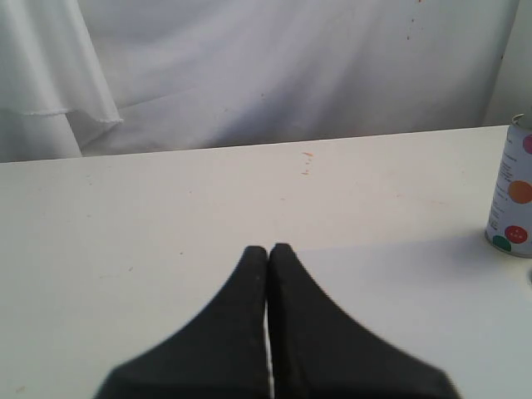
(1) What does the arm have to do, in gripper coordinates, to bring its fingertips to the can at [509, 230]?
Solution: 24.3 centimetres to the right, then 12.0 centimetres down, then 26.9 centimetres forward.
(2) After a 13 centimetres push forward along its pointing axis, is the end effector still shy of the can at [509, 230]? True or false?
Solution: True.
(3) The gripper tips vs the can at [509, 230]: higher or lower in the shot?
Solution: Lower.
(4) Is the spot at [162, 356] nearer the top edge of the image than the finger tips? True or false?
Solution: False.
